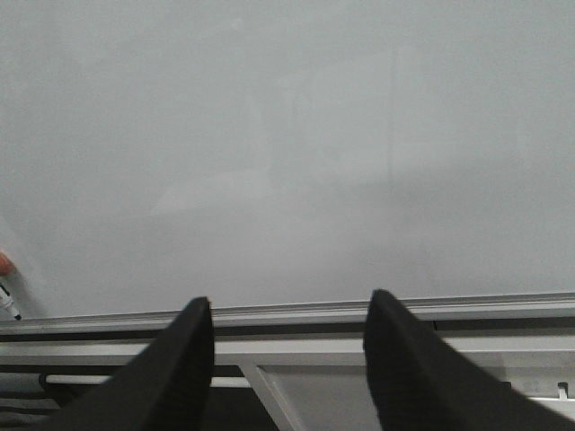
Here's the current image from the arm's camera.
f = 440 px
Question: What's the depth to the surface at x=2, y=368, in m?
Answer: Estimated at 0.573 m.

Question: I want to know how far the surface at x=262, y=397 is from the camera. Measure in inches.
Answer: I'd estimate 17.9 in.

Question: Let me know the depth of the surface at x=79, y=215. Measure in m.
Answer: Looks like 0.363 m.

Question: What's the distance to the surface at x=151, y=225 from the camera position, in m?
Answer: I'd say 0.349 m.

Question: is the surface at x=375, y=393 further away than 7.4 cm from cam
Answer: yes

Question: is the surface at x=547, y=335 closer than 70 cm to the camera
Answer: yes

